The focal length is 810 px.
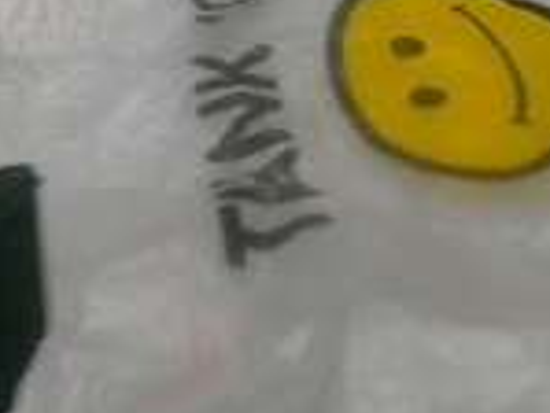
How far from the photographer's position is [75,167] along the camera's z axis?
0.250 m

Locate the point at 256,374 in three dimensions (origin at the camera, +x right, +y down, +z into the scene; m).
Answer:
(-0.004, 0.040, 0.191)

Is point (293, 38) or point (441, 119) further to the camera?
point (293, 38)

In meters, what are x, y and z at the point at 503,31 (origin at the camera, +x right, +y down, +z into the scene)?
(0.079, -0.061, 0.276)

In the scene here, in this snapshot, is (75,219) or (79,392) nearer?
(79,392)

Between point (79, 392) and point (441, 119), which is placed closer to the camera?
point (79, 392)

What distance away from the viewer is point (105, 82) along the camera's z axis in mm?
283

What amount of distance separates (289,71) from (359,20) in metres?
0.039

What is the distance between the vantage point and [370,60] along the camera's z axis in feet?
0.887

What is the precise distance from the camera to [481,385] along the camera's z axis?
184mm

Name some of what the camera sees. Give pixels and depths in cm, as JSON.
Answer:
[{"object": "bag", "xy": [374, 300], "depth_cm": 20.4}]

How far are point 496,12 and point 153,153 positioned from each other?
5.21 inches

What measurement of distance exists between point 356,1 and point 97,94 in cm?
10.2

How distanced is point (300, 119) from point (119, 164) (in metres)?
0.059

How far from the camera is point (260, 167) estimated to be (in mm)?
242

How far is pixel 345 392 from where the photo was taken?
0.185 m

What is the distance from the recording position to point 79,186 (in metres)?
0.244

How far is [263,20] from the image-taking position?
30.3 centimetres
